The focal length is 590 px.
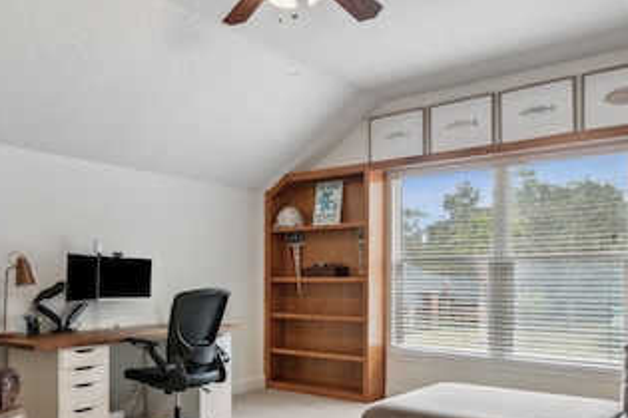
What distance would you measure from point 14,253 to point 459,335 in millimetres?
3552

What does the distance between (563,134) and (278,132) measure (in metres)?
2.15

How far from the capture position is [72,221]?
4172 mm

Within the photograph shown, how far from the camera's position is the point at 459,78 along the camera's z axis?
4.95 m

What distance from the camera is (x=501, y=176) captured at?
16.5 feet

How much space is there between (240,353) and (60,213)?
2295 millimetres

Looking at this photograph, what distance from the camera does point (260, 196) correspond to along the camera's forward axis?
5.99 m

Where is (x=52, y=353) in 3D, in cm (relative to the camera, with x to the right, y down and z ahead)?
(-154, 84, 322)

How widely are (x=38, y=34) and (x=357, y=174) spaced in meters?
3.09

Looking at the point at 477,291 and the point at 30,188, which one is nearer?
the point at 30,188

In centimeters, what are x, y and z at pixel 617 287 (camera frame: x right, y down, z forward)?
(211, 59, 449)

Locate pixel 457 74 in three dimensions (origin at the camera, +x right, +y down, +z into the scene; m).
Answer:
(1.05, -0.99, 4.89)

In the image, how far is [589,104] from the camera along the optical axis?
14.9ft

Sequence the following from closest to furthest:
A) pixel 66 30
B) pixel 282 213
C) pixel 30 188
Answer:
pixel 66 30 → pixel 30 188 → pixel 282 213

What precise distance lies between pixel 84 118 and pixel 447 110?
2.86 meters

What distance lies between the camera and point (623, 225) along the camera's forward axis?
14.8 ft

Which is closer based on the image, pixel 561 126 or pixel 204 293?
pixel 204 293

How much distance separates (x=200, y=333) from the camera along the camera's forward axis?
11.8ft

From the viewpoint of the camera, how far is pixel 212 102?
175 inches

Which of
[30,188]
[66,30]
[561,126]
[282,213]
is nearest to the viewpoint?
[66,30]

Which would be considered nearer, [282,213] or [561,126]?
[561,126]

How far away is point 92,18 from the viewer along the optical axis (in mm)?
3323

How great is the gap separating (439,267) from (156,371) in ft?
8.91
